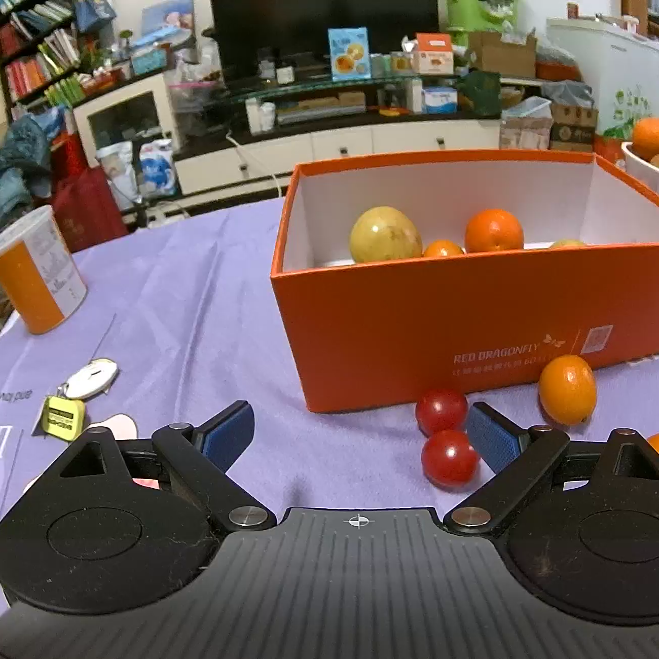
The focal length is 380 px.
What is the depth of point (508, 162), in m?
0.300
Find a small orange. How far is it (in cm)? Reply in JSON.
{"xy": [567, 389], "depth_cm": 18.9}
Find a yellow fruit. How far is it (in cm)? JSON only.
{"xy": [386, 234], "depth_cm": 28.6}
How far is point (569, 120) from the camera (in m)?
1.396
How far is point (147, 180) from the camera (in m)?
1.353
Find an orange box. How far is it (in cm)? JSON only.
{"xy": [498, 324], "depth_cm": 19.0}
